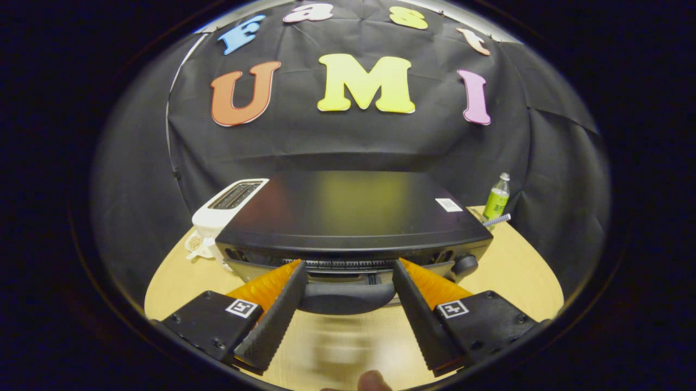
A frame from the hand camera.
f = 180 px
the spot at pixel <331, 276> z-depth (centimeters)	16.0
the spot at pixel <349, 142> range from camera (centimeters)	55.8
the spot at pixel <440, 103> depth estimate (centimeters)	50.4
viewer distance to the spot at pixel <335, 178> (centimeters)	31.0
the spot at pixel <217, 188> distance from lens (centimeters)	57.1
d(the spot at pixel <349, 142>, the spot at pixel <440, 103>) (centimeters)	39.0
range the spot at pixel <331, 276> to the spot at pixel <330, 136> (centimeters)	51.5
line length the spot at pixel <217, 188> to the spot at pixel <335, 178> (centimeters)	58.1
